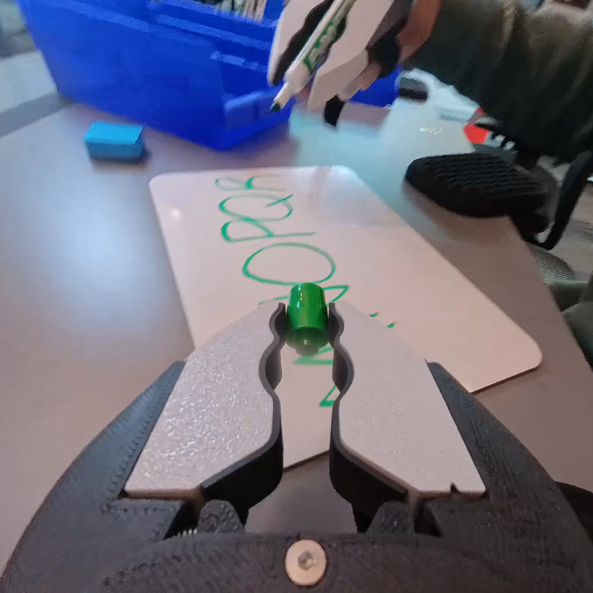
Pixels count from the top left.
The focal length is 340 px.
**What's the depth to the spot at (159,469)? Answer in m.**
approximately 0.064 m

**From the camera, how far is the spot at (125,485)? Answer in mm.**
approximately 62 mm

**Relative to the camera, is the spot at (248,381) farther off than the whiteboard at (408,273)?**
no

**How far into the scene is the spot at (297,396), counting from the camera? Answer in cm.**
approximately 19.1 cm

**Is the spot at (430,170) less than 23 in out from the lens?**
yes

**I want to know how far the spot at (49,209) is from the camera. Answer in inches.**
approximately 12.0 in

